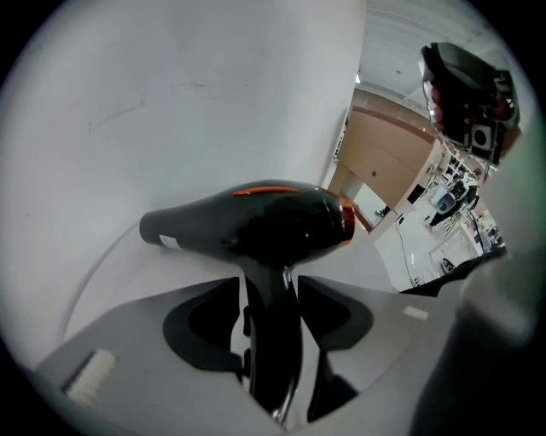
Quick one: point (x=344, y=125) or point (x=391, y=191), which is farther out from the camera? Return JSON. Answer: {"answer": "point (x=344, y=125)"}
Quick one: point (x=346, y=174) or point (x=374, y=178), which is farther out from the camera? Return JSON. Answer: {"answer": "point (x=346, y=174)"}
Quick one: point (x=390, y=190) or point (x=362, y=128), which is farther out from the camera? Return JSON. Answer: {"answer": "point (x=362, y=128)"}
